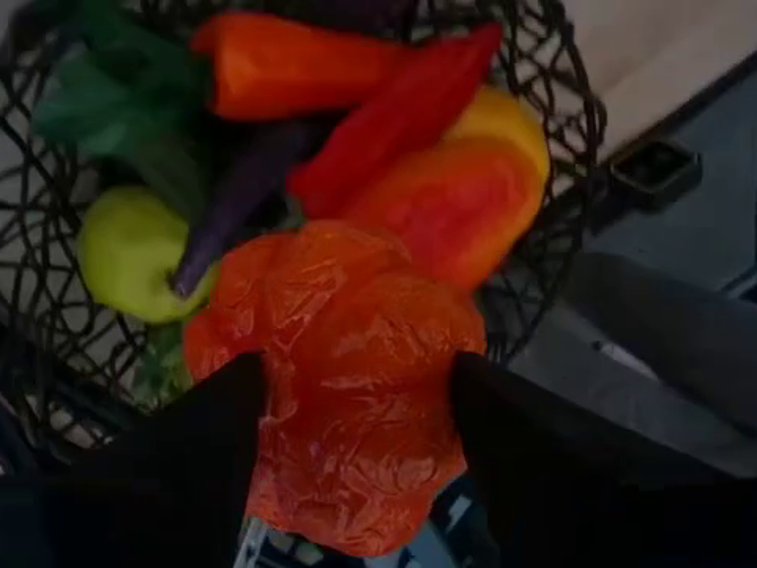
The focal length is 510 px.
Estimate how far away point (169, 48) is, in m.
0.187
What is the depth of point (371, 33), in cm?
26.7
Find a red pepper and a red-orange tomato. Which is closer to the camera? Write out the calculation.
Red pepper: pixel (295, 70), depth ≈ 20.3 cm
Red-orange tomato: pixel (322, 300), depth ≈ 10.7 cm
Compare the depths: 10.7 < 20.3
Answer: red-orange tomato
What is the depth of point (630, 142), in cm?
40.6
